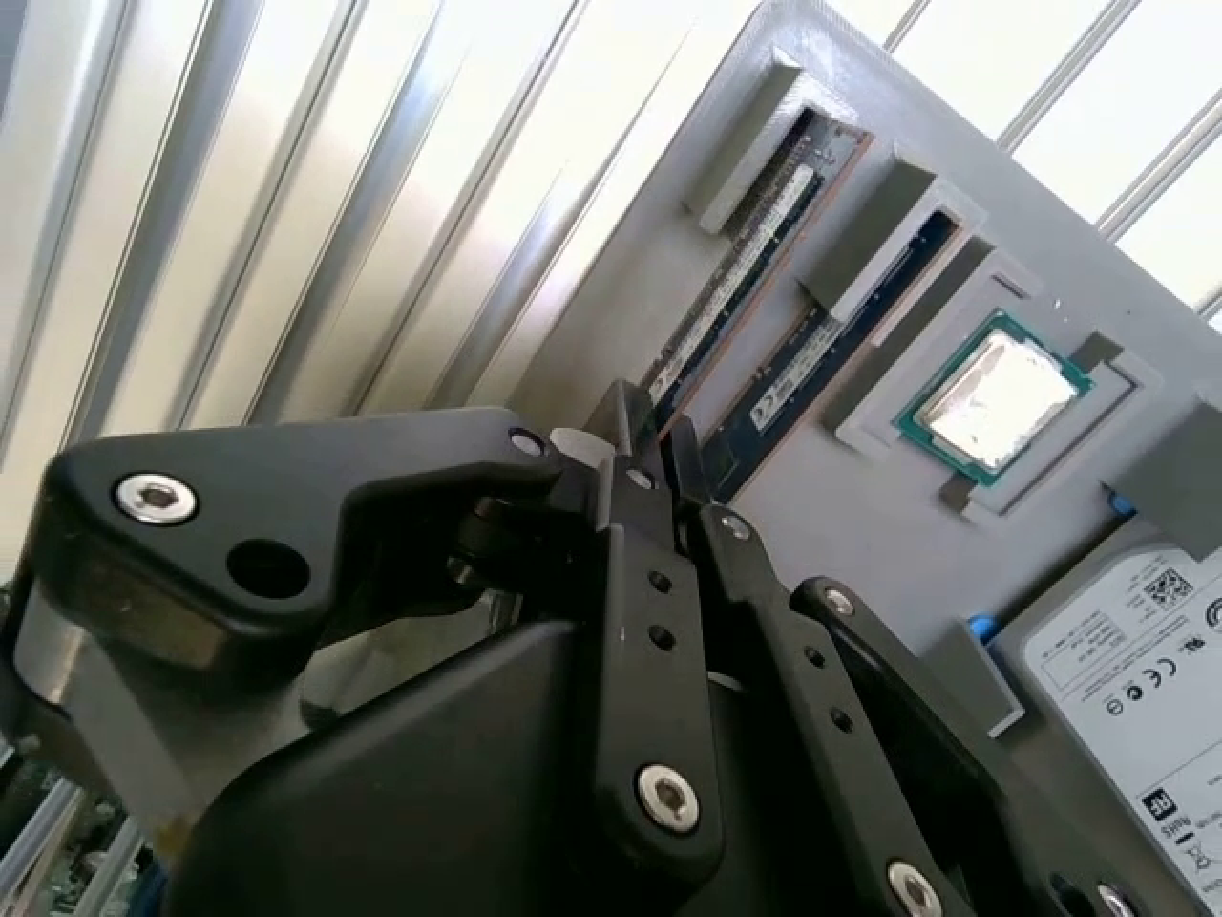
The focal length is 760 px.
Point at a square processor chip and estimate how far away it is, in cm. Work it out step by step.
Position in the image: (1003, 386)
Edges: (938, 455), (1046, 347)
Size in pixels = sqrt((1046 - 938)^2 + (455 - 347)^2) = 153 px
Physical size: about 3.7 cm
Distance from the camera = focal length * physical size / size in pixels = 760 * 3.7 / 153 = 18.4 cm
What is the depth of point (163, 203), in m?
0.178
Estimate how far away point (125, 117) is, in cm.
16.9
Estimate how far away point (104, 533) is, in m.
0.061
